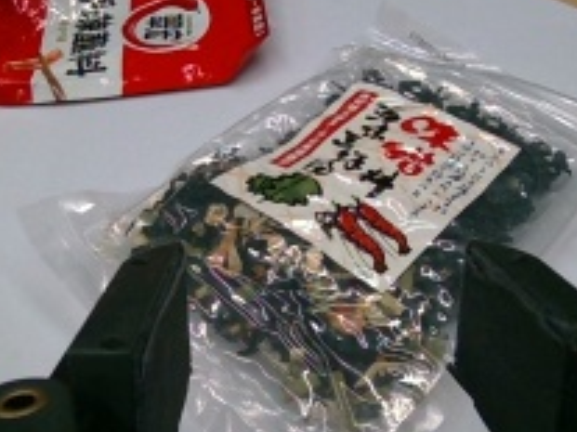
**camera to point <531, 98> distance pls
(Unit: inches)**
Around 13.5 inches.

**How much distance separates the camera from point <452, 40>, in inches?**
Around 16.0 inches.

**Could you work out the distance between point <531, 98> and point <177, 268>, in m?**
Around 0.301 meters.

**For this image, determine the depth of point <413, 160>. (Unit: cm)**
Around 29.9 centimeters.

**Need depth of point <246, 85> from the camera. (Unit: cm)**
Around 39.1 centimeters.

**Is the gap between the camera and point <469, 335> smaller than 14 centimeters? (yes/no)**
Yes.

